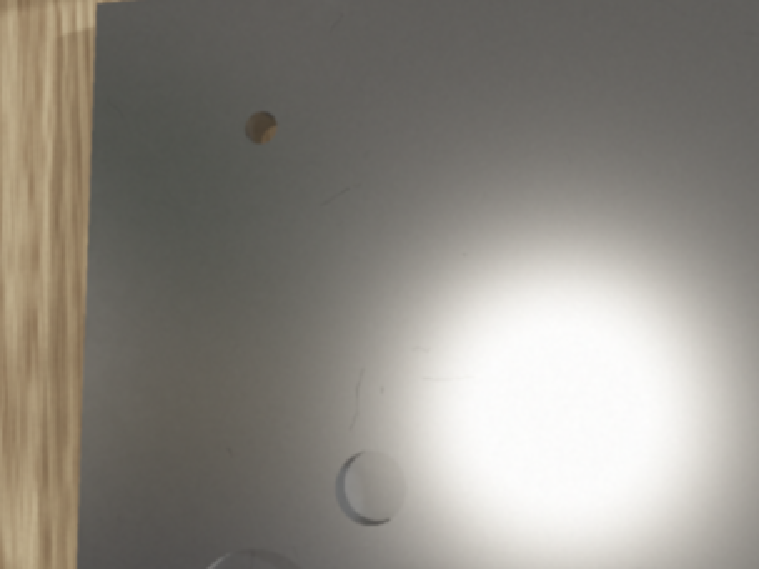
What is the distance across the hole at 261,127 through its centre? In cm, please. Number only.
0.6

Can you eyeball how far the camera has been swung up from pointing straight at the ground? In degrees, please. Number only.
15

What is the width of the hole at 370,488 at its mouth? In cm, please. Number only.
1.2

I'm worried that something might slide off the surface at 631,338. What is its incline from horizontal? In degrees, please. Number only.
0

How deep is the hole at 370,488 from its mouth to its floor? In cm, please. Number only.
0.6

